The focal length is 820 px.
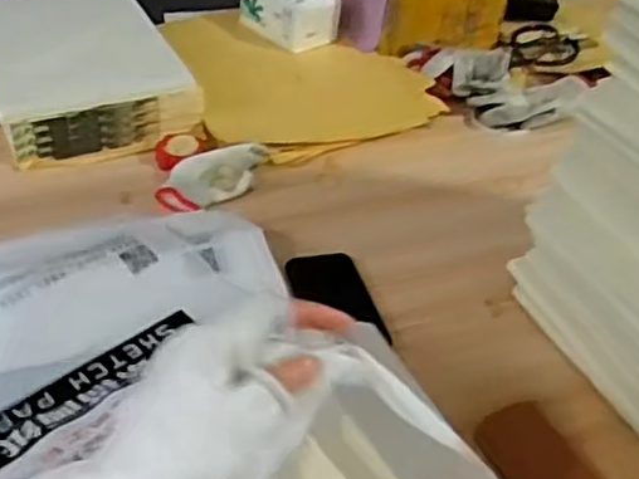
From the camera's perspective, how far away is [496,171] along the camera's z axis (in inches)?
42.90

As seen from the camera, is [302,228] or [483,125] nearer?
[302,228]

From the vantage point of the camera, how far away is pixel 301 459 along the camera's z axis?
1.342 feet

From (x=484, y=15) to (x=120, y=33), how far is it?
1.843 feet

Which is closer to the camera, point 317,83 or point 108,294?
point 108,294

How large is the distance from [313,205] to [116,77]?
0.314m

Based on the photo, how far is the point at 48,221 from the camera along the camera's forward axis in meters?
0.991

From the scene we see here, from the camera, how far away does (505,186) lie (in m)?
1.072

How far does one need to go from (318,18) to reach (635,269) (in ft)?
2.338

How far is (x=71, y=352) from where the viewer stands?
74.7 cm

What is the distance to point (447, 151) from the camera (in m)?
1.111

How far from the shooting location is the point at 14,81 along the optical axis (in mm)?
1029

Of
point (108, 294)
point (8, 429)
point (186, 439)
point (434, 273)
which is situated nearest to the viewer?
point (186, 439)

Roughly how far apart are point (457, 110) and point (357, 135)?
6.88 inches

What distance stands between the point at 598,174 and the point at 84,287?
0.476 m

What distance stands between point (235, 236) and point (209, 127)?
32.6 centimetres

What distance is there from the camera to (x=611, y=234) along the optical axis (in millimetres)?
728

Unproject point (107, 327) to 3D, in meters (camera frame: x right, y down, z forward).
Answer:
(-0.204, 0.085, 0.771)

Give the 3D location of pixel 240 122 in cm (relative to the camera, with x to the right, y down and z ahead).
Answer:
(-11.3, -16.6, 116.1)

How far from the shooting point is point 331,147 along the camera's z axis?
1.107 meters

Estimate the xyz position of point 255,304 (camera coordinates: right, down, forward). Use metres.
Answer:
(-0.031, 0.032, 0.395)

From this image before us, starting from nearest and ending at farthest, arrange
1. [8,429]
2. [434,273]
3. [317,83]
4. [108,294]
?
[8,429], [108,294], [434,273], [317,83]

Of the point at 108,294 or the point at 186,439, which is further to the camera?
the point at 108,294
